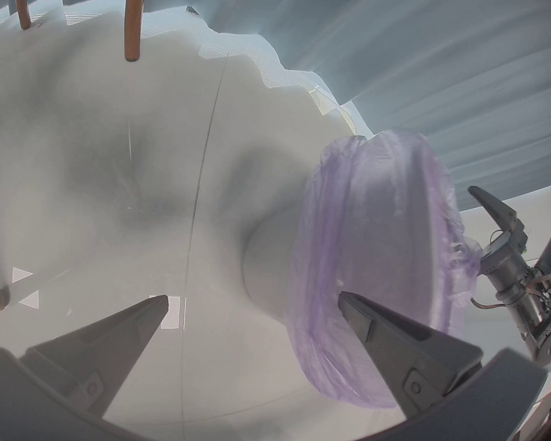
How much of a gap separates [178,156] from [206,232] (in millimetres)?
123

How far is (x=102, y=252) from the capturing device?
6.45 inches

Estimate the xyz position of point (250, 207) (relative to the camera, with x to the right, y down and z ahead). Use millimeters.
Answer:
(-41, -22, 304)

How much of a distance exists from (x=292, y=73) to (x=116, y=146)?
0.52 m

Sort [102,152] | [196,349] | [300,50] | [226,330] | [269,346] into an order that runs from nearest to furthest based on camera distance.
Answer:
[102,152], [196,349], [226,330], [269,346], [300,50]

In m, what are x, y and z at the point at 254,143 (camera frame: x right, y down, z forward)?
(-0.038, -0.146, 0.328)

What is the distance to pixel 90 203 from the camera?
0.16 meters

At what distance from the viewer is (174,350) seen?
20.0 centimetres

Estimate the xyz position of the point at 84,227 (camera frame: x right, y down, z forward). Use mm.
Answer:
(-232, 13, 153)

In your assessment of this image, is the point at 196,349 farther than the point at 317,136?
No

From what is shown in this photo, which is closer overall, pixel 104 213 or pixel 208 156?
pixel 104 213

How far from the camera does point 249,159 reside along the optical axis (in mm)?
317

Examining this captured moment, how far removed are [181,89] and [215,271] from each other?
31.6 centimetres

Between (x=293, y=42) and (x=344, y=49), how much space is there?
0.17m

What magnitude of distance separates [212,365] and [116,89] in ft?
1.51

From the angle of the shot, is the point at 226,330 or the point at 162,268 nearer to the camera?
the point at 162,268

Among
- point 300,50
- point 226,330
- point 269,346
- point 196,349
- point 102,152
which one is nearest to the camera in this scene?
point 102,152

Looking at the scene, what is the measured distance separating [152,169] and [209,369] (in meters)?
0.31

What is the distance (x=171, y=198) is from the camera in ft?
0.75

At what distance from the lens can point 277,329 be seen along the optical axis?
302mm

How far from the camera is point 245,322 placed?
0.884 ft

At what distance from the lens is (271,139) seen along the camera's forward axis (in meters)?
0.36

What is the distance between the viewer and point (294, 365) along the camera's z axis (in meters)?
0.31
